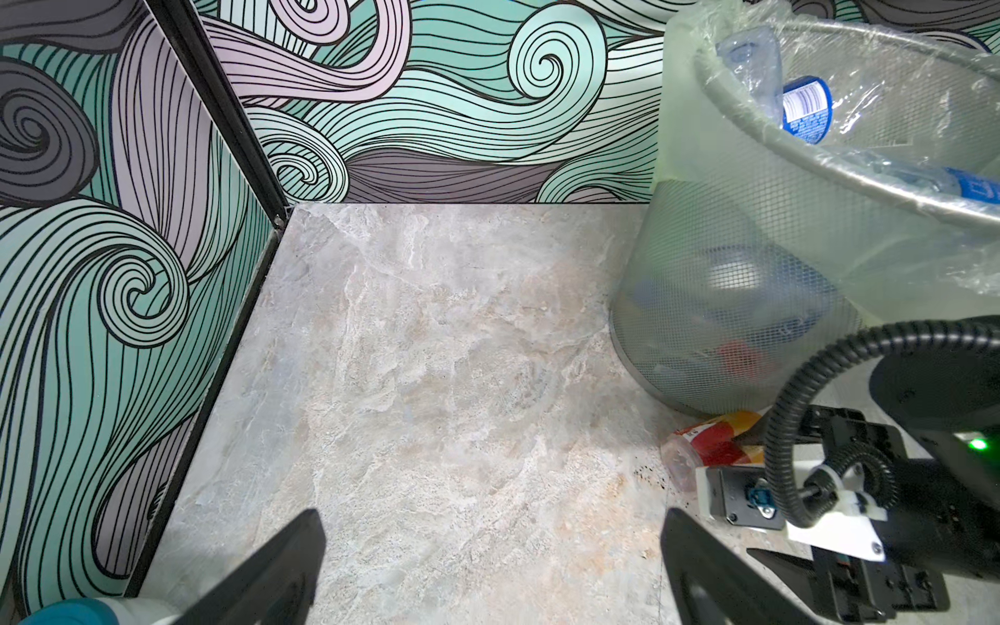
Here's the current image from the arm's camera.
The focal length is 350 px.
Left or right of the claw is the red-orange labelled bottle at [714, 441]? Right.
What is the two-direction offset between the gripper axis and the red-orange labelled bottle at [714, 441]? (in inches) Right 8.3 inches; down 6.3 inches.
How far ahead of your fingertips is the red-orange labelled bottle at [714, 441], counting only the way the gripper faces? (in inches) Roughly 7.3 inches.
